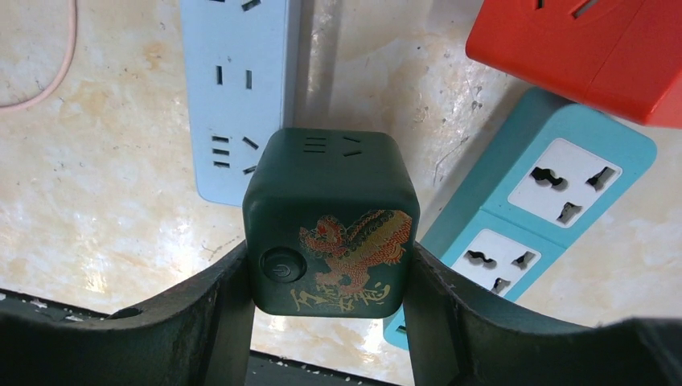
[INFO] width of the dark green cube plug at (332,205): 5.3 centimeters.
[INFO] the pale blue power strip at (555,132) range from camera: 13.7 centimeters.
